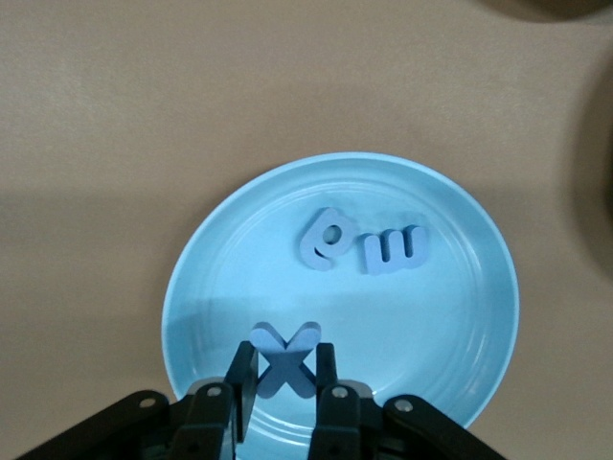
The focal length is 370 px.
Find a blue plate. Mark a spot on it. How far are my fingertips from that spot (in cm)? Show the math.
Where the fingertips would meet: at (286, 374), depth ~ 16.4 cm
Blue plate: at (426, 330), depth ~ 23.0 cm
Forward = object depth - fingertip depth = 23.0 - 16.4 = 6.6 cm
Right of the fingertips ~ 8.3 cm
Down from the fingertips ~ -0.3 cm
Straight-line distance = sqrt(forward**2 + right**2 + down**2) = sqrt(6.6**2 + 8.3**2 + (-0.3)**2) = 10.6 cm
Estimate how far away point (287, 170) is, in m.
0.177
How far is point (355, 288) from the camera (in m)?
0.219
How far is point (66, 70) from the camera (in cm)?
18.3
